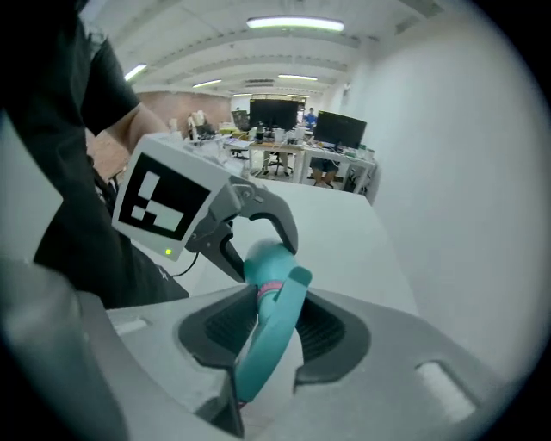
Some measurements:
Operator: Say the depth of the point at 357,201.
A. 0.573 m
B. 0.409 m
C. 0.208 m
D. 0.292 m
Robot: A.
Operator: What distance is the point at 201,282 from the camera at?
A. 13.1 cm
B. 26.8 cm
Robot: B.
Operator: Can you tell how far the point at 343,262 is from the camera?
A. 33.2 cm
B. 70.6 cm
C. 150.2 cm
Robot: A.
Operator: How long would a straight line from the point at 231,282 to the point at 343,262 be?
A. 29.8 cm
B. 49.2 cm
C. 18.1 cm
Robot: A.
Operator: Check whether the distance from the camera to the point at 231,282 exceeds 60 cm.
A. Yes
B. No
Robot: B.
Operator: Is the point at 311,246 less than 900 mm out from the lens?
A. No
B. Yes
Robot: B.
